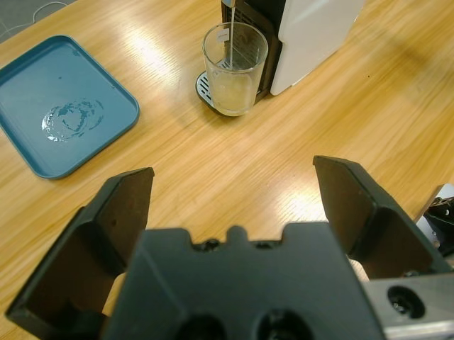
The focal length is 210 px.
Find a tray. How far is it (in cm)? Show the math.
Pixel: (65, 109)
Opposite edges: (10, 140), (104, 69)
Apparent size = √((104 − 10)² + (140 − 69)²) = 118 px
True size ≈ 17.2 cm
Distance from the camera = focal length × true size ÷ apparent size = 210 × 17.2 ÷ 118 = 30.6 cm
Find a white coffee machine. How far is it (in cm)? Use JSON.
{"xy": [305, 31], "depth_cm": 24.9}
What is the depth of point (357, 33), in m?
0.394
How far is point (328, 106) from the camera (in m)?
0.342
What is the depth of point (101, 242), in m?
0.077
